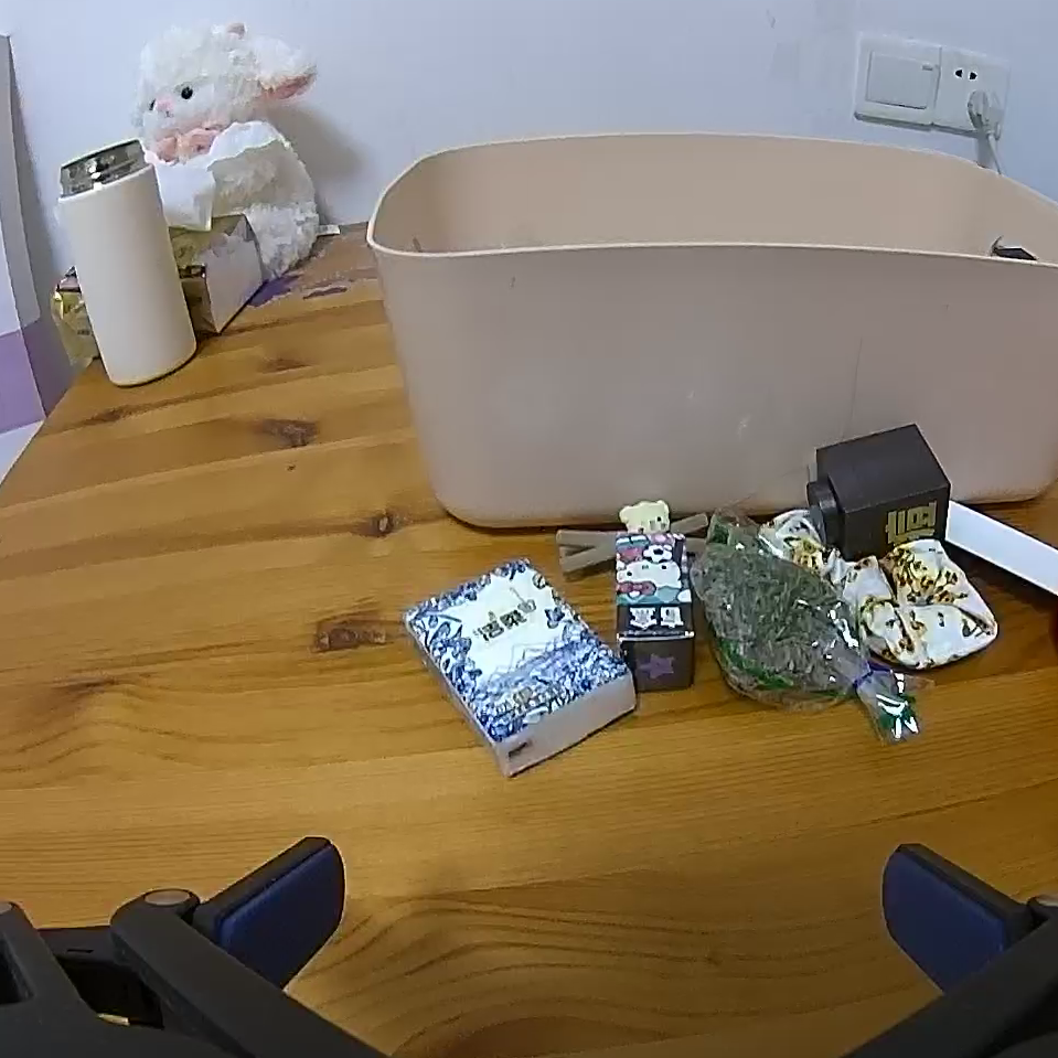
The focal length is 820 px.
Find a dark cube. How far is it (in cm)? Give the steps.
Position in the image: (882, 490)
Edges: (863, 437), (893, 547)
Span in the image = √((893 - 863)² + (547 - 437)²) = 114 px
Physical span ≈ 4.1 cm
Depth = focal length · physical span / span in the image = 820 · 4.1 / 114 = 29.5 cm
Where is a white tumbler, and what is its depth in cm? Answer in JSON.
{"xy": [109, 206], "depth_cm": 36.8}
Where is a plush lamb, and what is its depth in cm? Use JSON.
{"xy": [207, 87], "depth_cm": 47.1}
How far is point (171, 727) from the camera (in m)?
0.258
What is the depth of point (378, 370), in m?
0.440
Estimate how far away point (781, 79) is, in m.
0.644
